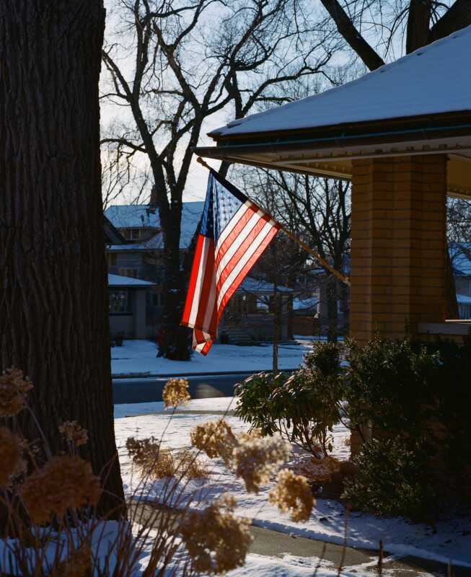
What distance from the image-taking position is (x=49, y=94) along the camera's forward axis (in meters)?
6.03

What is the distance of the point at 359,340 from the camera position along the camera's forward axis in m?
9.14

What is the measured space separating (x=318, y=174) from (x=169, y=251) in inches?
965

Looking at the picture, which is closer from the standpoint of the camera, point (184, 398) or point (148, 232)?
point (184, 398)

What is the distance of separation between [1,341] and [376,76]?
5.59 metres

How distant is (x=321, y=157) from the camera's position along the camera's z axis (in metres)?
9.15

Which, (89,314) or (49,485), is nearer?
(49,485)

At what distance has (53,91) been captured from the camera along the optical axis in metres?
6.04

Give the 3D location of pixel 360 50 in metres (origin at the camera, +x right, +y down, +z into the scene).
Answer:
(2.81, -5.36, 19.23)

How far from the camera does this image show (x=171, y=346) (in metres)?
35.6

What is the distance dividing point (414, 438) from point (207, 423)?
381 centimetres

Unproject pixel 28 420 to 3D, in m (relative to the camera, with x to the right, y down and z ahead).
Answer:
(-1.43, 0.91, 5.93)

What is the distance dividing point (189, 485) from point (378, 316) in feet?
8.72

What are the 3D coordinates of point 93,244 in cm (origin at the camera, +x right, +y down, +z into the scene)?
(-104, -32, 625)

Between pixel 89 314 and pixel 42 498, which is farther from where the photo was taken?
pixel 89 314

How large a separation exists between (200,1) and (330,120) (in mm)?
25794

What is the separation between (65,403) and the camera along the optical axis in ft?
19.8

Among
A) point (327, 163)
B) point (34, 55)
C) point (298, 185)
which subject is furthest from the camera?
point (298, 185)

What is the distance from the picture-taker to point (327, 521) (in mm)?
7492

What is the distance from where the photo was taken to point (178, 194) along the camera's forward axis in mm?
34750

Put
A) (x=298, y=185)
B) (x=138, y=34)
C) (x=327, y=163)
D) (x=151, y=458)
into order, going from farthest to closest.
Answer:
1. (x=298, y=185)
2. (x=138, y=34)
3. (x=327, y=163)
4. (x=151, y=458)

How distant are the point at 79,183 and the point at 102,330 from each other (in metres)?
1.09

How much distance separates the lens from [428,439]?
7816 mm
